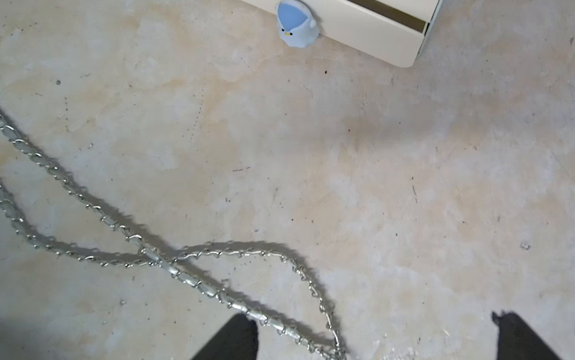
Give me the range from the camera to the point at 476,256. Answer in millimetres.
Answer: The depth of the point at 476,256 is 216 millimetres.
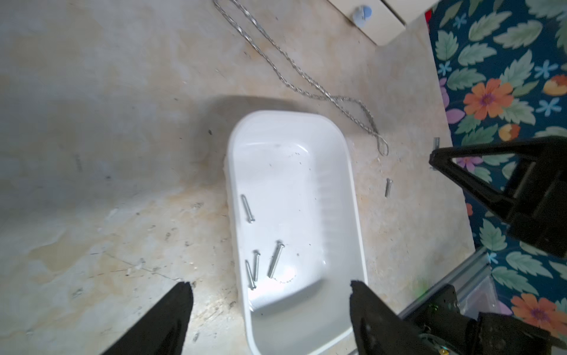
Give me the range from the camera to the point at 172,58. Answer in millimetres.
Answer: The depth of the point at 172,58 is 238 millimetres.
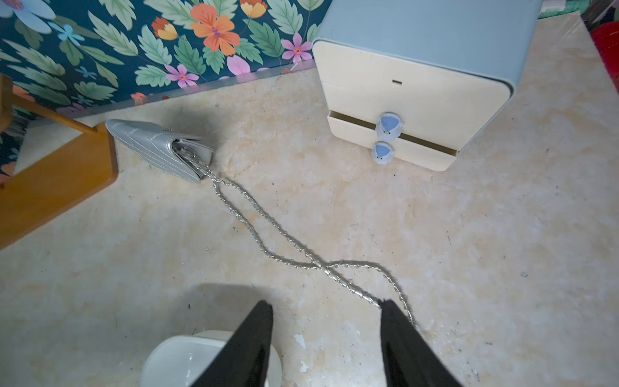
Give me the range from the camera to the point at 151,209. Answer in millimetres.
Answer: The depth of the point at 151,209 is 389 millimetres.
